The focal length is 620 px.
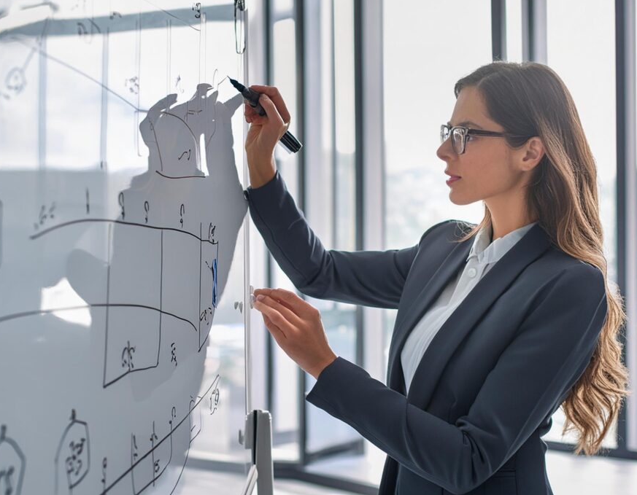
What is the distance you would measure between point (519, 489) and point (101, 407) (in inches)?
29.6

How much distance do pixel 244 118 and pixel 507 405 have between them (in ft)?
2.23

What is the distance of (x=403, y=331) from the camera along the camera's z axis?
1213mm

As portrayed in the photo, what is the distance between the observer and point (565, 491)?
2652 millimetres

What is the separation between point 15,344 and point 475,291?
31.8 inches

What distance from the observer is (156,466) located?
2.33ft

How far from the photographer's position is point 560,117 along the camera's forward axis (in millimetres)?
1150

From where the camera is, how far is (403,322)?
124cm

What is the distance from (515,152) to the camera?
1139 mm

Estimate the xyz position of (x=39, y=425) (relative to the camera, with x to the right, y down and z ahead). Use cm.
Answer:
(-22, 14, 49)

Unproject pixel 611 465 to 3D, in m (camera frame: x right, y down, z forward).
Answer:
(1.36, 1.01, 2.92)

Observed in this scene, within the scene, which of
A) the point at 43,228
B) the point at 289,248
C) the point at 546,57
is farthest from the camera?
the point at 546,57

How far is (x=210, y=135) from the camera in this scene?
3.10 feet

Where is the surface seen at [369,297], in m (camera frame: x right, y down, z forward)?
(0.12, 0.11, 1.45)

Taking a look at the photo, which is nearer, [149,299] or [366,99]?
[149,299]

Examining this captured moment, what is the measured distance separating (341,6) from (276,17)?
337 millimetres

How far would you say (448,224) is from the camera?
1419 millimetres

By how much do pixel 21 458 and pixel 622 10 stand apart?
10.6 feet

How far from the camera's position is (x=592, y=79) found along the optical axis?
3.05 m

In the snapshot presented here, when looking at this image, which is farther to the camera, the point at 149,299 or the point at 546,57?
the point at 546,57

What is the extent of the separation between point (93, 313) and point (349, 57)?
2.76 m

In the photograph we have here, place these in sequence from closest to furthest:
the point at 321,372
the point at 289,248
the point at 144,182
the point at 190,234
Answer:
the point at 144,182
the point at 190,234
the point at 321,372
the point at 289,248

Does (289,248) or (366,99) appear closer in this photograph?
(289,248)
